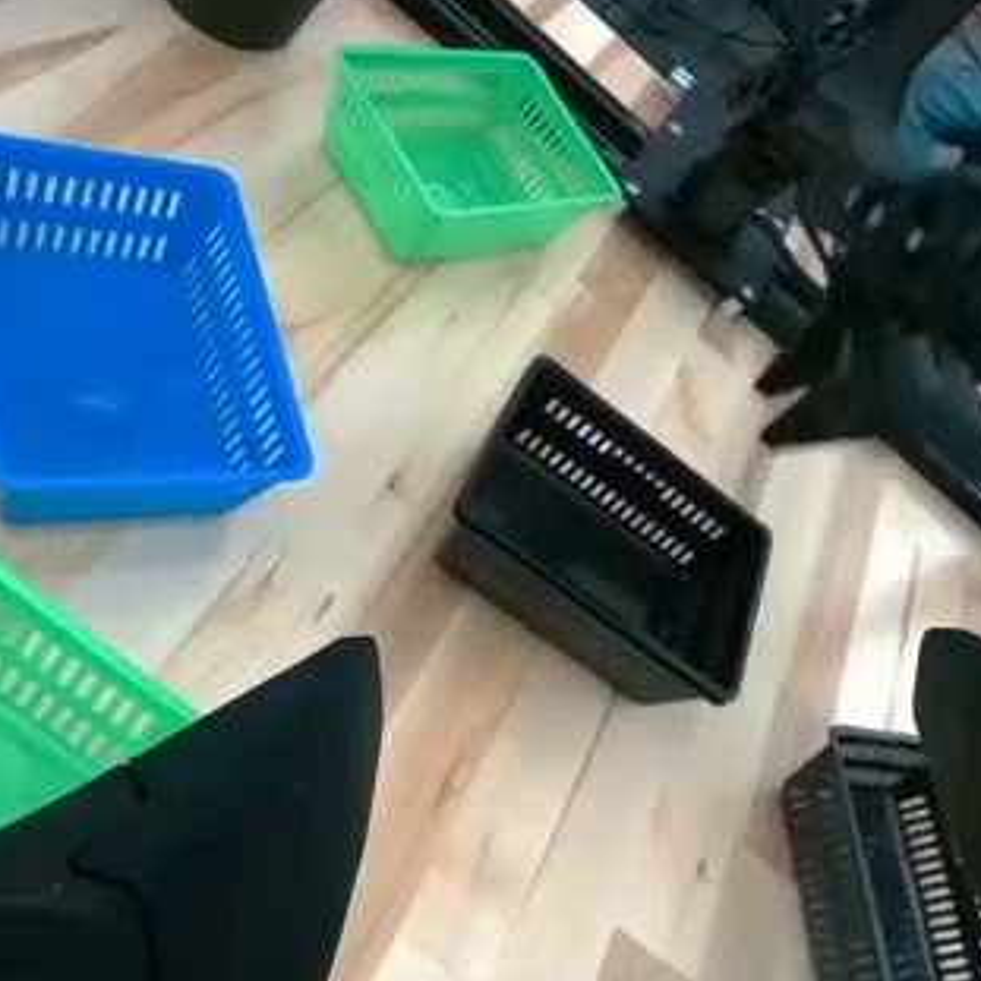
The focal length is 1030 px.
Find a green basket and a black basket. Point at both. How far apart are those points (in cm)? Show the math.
Green basket: at (471, 165), depth ≈ 65.3 cm
Black basket: at (604, 544), depth ≈ 54.9 cm
Gap across the image ≈ 25.1 cm
Depth gap = 65.3 - 54.9 = 10.4 cm
Straight-line distance = √(gap across the image² + depth gap²) = √(25.1² + 10.4²) = 27.2 cm
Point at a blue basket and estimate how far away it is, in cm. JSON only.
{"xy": [137, 399], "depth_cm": 43.4}
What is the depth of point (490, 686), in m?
0.470
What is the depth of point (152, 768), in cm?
7.4
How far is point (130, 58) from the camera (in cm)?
52.8
